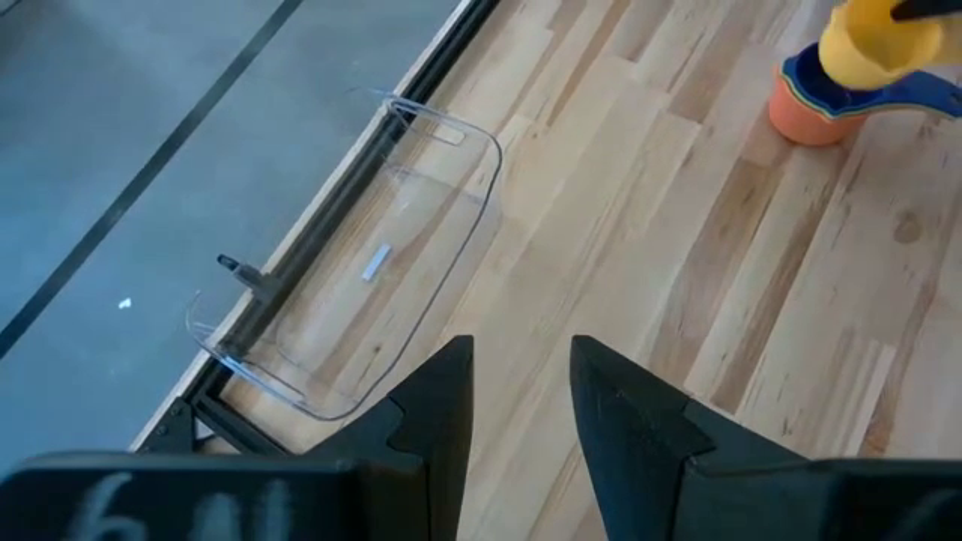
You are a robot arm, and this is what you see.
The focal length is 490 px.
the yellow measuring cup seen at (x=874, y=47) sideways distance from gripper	right by 28.5 centimetres
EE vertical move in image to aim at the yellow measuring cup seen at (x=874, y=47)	up
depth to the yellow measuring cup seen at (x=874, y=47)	36.6 centimetres
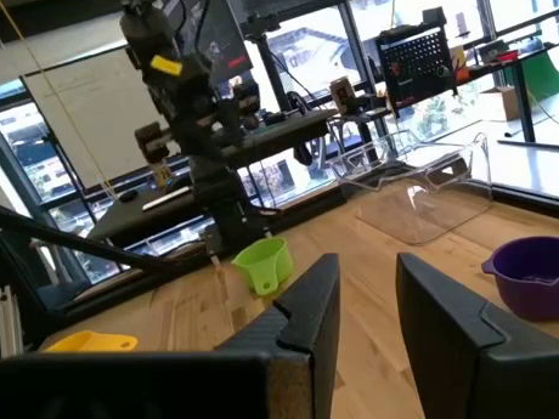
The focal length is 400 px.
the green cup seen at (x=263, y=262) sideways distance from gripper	left by 11.0 centimetres
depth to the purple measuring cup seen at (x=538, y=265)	36.5 centimetres
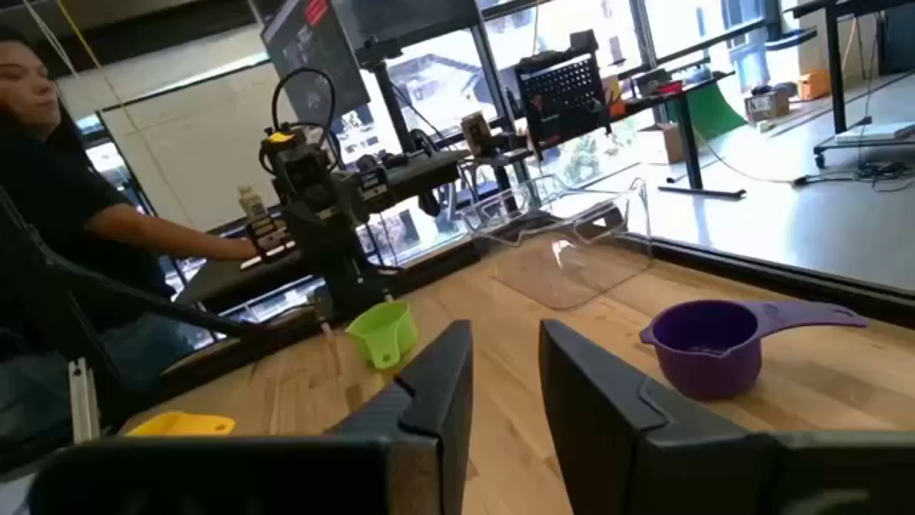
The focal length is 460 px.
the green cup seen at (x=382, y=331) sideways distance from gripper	left by 11.0 centimetres
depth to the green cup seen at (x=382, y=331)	54.0 centimetres
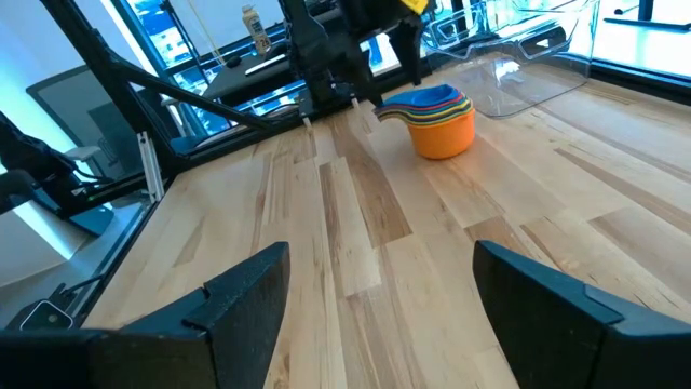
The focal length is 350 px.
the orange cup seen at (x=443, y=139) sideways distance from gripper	right by 9.8 centimetres
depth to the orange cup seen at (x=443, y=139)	42.0 centimetres
